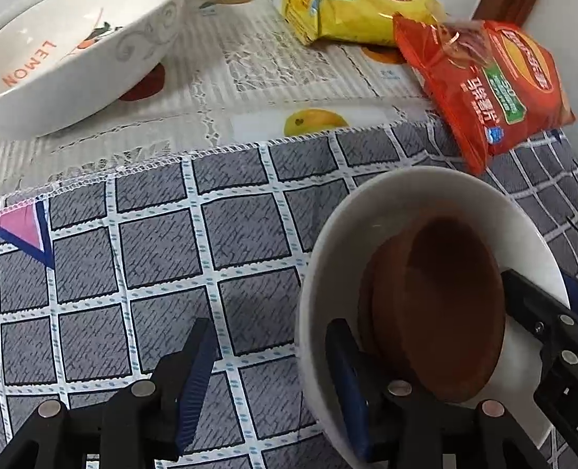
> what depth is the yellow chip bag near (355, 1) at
About 0.200 m from the camera.
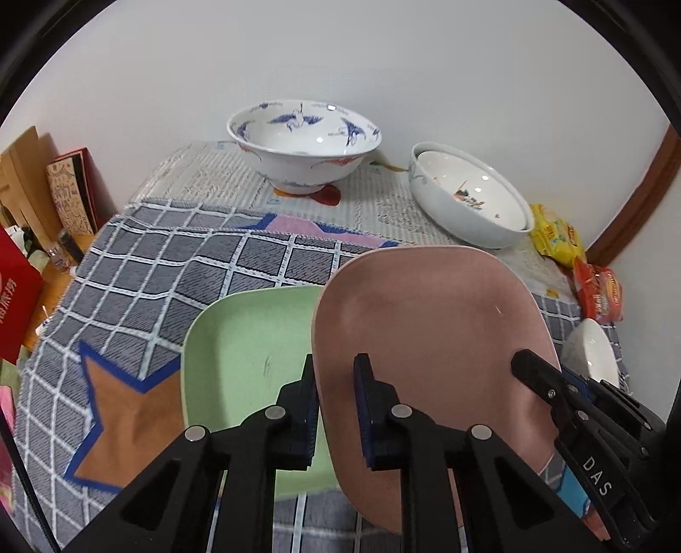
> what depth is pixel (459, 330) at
About 0.149 m from the camera.
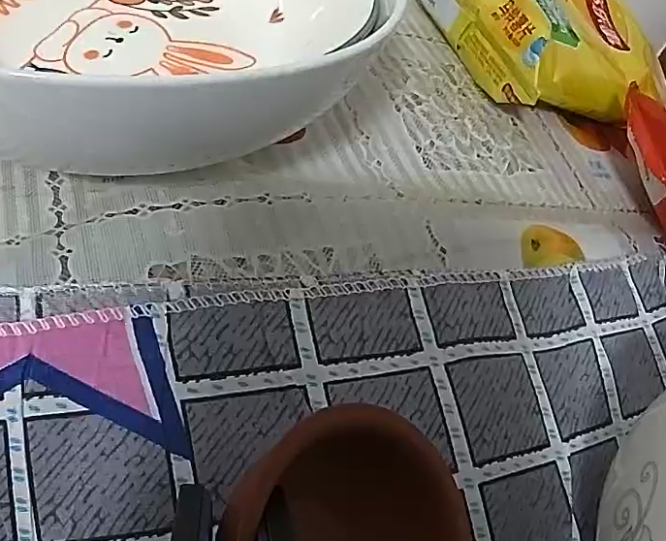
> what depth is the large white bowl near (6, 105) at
About 0.124 m from the camera.
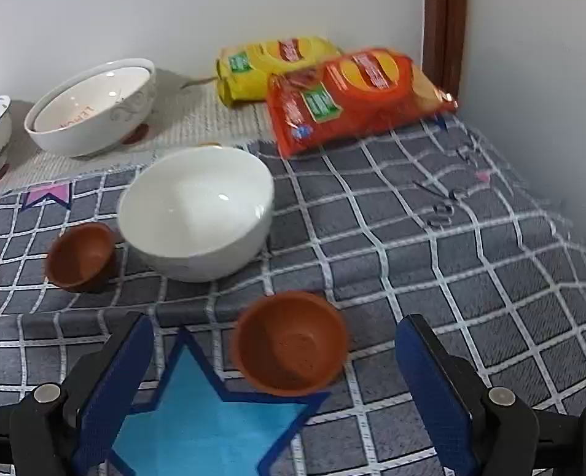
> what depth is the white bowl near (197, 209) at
About 0.320 m from the camera.
